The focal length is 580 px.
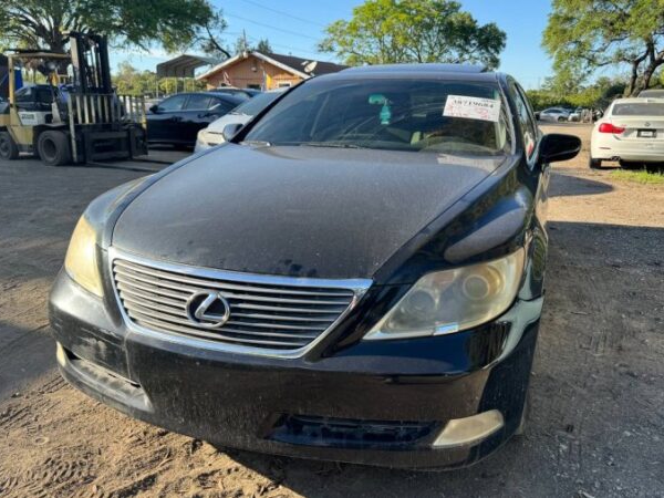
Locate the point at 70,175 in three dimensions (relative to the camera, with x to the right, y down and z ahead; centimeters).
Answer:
(-445, -125, 980)

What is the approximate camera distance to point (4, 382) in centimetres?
288

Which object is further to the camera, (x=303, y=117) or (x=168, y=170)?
(x=303, y=117)

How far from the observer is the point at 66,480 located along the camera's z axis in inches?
86.0

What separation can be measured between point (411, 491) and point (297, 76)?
35.4 metres

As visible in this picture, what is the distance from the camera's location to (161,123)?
45.2 ft

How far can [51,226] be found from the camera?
238 inches

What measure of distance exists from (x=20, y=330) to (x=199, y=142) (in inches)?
192

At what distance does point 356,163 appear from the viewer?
2.75 m

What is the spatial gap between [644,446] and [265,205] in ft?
6.13

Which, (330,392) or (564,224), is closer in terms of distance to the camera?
(330,392)

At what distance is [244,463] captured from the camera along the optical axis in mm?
2303

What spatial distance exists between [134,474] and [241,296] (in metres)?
0.96

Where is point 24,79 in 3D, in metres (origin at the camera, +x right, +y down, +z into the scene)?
(-17.08, -9.45, 32.06)

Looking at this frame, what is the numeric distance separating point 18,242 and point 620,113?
10752 mm

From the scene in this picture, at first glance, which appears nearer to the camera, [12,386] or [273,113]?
[12,386]

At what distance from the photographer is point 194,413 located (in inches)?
75.0

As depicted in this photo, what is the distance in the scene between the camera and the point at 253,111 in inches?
377

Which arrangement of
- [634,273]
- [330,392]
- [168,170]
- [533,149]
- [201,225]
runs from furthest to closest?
1. [634,273]
2. [533,149]
3. [168,170]
4. [201,225]
5. [330,392]

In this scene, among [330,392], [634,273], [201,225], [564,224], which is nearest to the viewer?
[330,392]

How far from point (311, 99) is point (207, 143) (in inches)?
174

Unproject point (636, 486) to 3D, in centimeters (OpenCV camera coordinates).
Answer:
(115, 89, 217)

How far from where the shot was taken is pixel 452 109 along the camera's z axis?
10.7 ft
